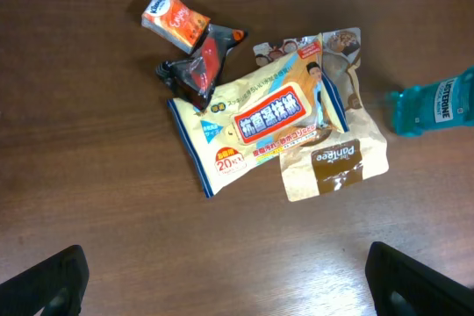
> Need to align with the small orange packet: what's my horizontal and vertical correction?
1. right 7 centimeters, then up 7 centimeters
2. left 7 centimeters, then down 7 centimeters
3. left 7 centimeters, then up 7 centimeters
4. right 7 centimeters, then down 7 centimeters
3. left 7 centimeters, then up 7 centimeters
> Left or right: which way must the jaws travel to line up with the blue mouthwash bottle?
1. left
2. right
2. right
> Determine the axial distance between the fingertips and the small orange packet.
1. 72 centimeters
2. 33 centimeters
2. 33 centimeters
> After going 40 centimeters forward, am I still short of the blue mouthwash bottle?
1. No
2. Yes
1. No
